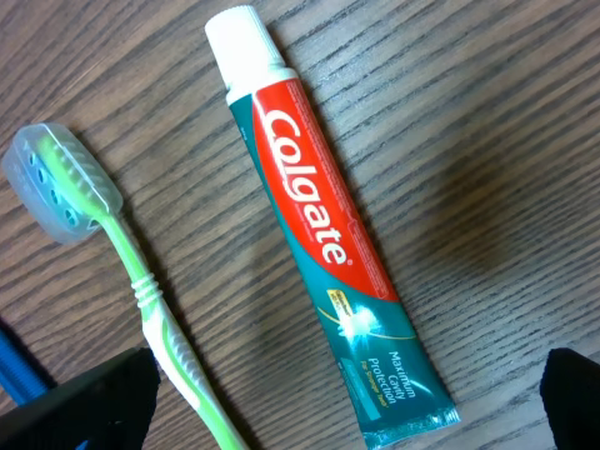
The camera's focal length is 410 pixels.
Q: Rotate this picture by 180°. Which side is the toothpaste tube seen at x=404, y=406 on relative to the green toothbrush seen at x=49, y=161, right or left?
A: left
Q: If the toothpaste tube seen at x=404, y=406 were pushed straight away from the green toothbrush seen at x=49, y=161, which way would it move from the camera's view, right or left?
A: right
